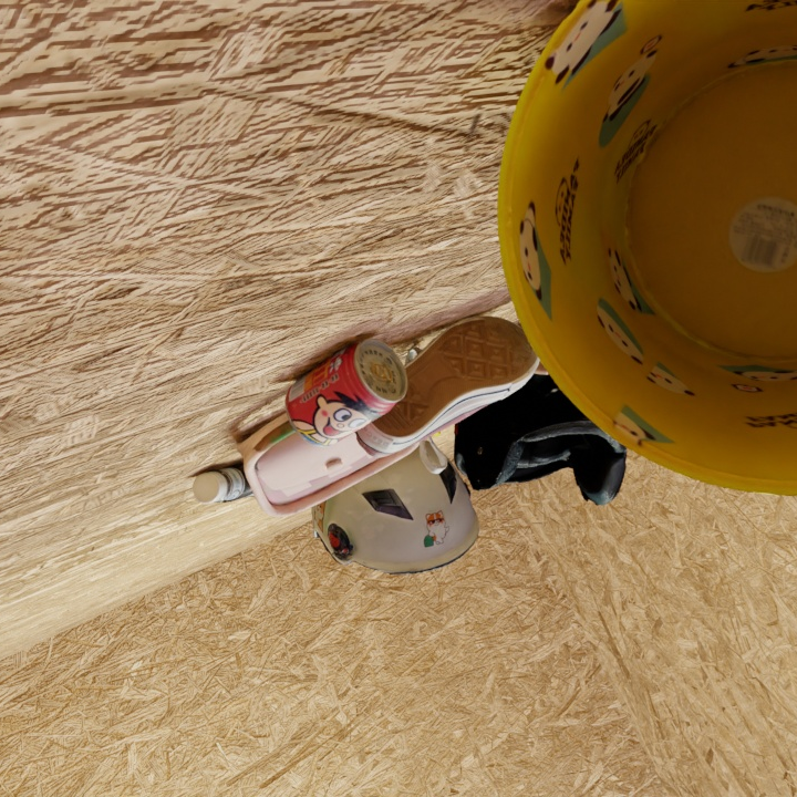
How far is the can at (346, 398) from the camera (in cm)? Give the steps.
Edge pixels: (292, 427), (401, 358)
Real span ≈ 11.1 cm
Apparent span = √((401 − 292)² + (427 − 358)²) = 129 px
Focal length ≈ 1020 px
Depth = focal length × real span ÷ apparent span = 1020 × 11.1 ÷ 129 = 87.8 cm
